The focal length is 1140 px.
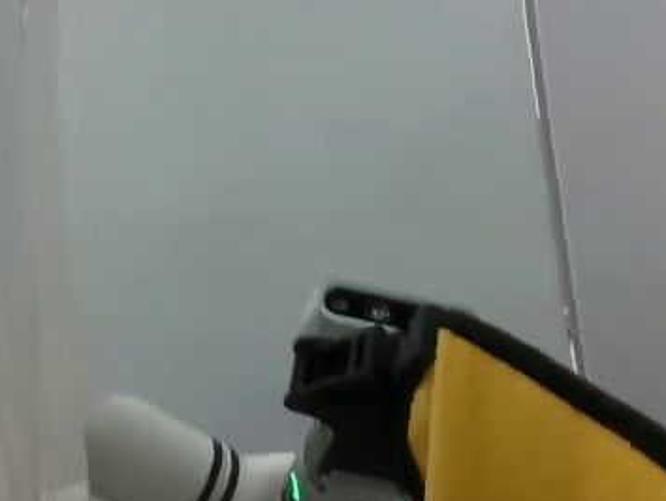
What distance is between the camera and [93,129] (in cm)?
87.5

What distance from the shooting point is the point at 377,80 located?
0.863 metres

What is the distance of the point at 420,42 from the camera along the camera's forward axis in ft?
2.820

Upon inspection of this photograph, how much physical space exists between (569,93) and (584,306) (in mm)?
159

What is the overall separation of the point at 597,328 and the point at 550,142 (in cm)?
14.4

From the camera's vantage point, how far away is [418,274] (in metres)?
0.871

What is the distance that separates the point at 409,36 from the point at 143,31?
20.4 cm

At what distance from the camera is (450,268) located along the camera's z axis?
2.853 feet

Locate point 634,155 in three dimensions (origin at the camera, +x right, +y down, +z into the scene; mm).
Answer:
(223, -71, 857)

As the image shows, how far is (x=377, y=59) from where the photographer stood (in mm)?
862

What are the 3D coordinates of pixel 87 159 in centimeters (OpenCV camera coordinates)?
(-19.1, -7.1, 87.6)

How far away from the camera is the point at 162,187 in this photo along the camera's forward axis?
0.876 metres

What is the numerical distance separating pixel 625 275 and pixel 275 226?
26.4cm

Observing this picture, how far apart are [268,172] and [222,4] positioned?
0.133 metres

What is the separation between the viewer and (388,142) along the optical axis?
86.6 cm

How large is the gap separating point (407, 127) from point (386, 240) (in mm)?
87

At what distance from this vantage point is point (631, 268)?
2.827ft

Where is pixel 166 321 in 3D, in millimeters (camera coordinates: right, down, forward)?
(-129, 55, 882)
